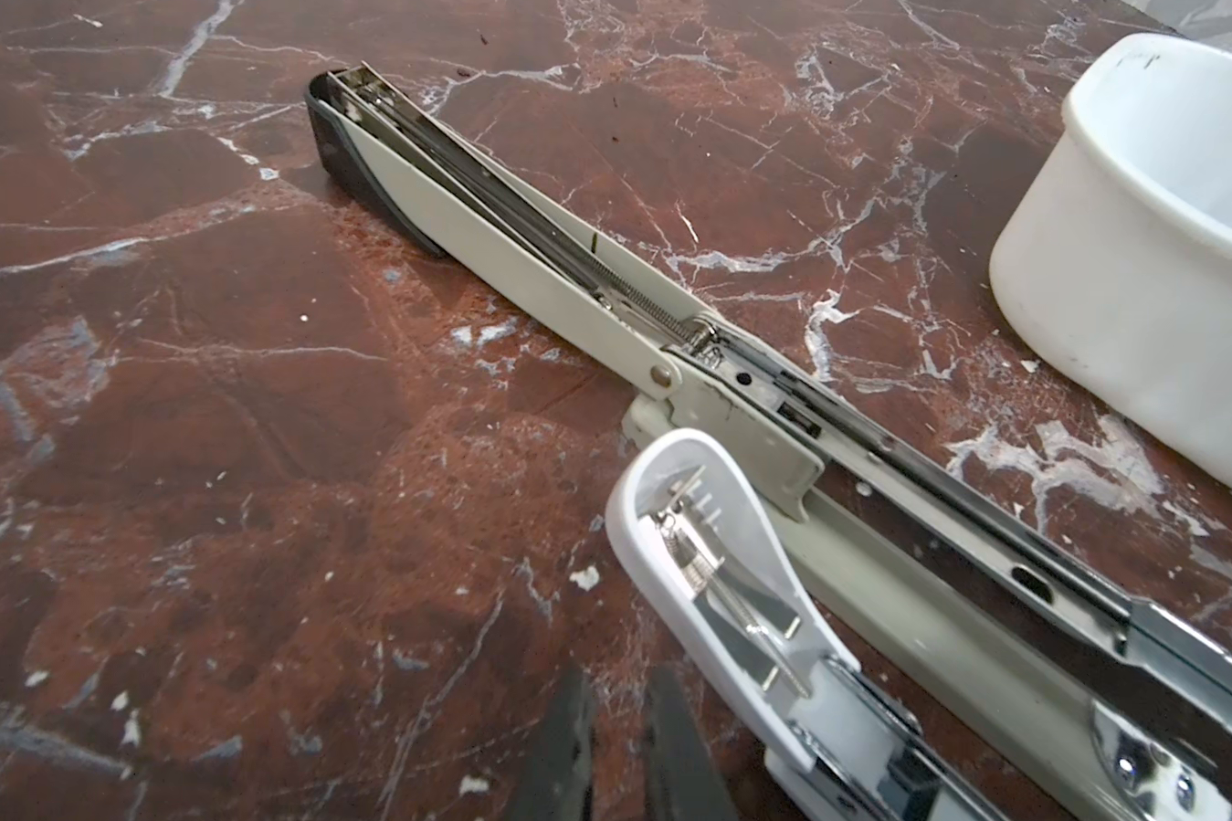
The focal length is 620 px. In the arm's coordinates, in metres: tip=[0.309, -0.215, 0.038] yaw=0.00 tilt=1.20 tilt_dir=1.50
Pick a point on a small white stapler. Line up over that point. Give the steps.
Small white stapler: pixel (727, 594)
Going straight down, the gripper lands at: (584, 756)
Error right in the image ~ 0.024 m
Error up in the image ~ 0.021 m
Image right, in the arm's axes = (cos(yaw), sin(yaw)) = (cos(0.00), sin(0.00)) = (1.000, 0.000)
Image up, in the arm's axes = (-sin(yaw), cos(yaw)) = (0.000, 1.000)
Move = error right * image right + error up * image up = 0.024 * (1.000, 0.000) + 0.021 * (0.000, 1.000) = (0.024, 0.021) m
New position = tip + move = (0.309, -0.215) + (0.024, 0.021) = (0.333, -0.194) m
Length of the move = sqrt(0.024**2 + 0.021**2) = 0.032 m
Lined up already (within 0.02 m)? 0.032 >= 0.02, so no
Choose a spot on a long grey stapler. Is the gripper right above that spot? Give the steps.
Long grey stapler: pixel (580, 253)
Going straight down, the gripper lands at: (584, 756)
Error right in the image ~ -0.007 m
Error up in the image ~ 0.105 m
Image right, in the arm's axes = (cos(yaw), sin(yaw)) = (cos(0.00), sin(0.00)) = (1.000, 0.000)
Image up, in the arm's axes = (-sin(yaw), cos(yaw)) = (0.000, 1.000)
Move = error right * image right + error up * image up = -0.007 * (1.000, 0.000) + 0.105 * (0.000, 1.000) = (-0.007, 0.105) m
New position = tip + move = (0.309, -0.215) + (-0.007, 0.105) = (0.302, -0.110) m
Length of the move = sqrt((-0.007)**2 + 0.105**2) = 0.105 m
Lined up (within 0.02 m)? 0.105 >= 0.02, so no
